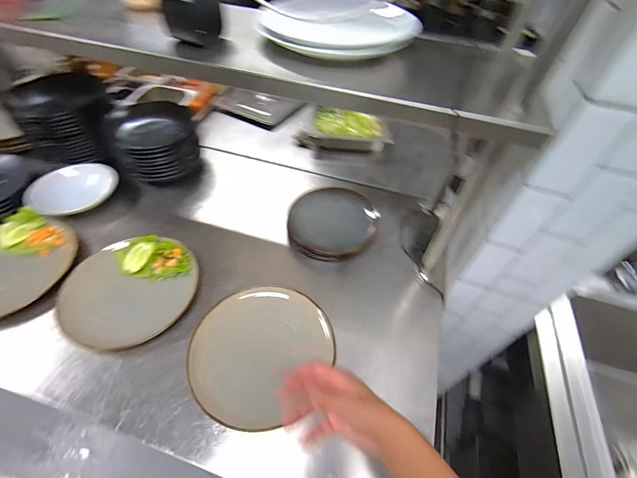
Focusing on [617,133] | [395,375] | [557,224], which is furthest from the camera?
[395,375]

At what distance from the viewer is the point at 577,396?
0.574 metres

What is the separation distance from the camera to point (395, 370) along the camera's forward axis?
0.590m

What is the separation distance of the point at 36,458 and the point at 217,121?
1.381 m

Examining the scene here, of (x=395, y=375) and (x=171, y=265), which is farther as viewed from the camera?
(x=171, y=265)

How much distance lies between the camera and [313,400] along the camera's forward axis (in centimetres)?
39.4

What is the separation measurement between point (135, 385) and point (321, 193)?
57.3 cm

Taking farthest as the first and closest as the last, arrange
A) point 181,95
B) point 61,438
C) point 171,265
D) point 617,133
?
point 61,438
point 181,95
point 171,265
point 617,133

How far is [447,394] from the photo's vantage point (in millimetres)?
1159

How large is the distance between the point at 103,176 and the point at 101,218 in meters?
0.115

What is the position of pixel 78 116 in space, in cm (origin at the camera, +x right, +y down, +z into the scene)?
(-64.9, -33.3, 83.5)

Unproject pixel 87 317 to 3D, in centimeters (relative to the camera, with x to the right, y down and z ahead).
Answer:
(-44.8, 15.2, 59.8)

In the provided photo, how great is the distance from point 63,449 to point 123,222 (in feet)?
3.248

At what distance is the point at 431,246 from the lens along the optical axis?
66.4 centimetres

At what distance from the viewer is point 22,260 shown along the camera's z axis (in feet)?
2.194

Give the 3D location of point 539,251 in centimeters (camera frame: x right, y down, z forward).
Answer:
(37.0, 2.0, 51.7)

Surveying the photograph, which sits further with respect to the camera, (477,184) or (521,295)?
(521,295)

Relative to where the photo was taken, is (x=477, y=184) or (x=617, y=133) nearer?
(x=617, y=133)

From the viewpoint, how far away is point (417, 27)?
0.518 meters

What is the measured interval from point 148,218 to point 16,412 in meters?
1.066

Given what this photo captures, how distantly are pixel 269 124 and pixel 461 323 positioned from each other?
904mm

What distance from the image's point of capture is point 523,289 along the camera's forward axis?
578 mm

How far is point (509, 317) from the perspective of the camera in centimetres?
65.0
